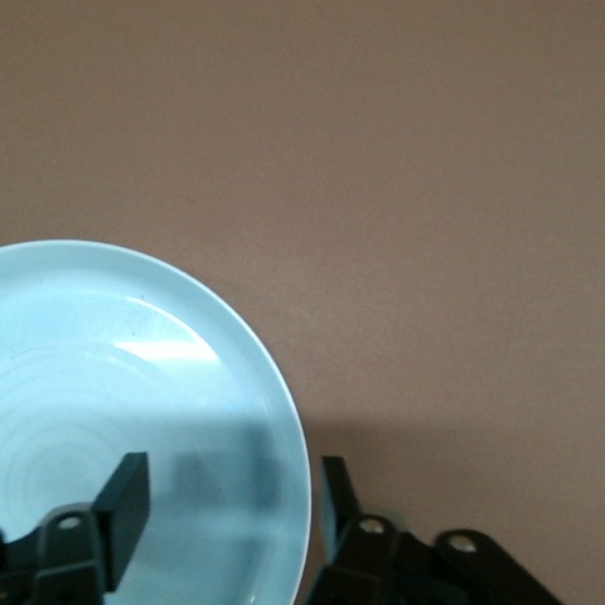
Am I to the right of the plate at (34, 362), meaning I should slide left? yes
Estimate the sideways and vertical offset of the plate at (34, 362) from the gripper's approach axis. left: 8.1 centimetres, up: 3.3 centimetres
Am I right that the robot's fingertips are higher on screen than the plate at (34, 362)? no
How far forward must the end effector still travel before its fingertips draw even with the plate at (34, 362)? 3.3 centimetres
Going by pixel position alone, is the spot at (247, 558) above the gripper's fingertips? no
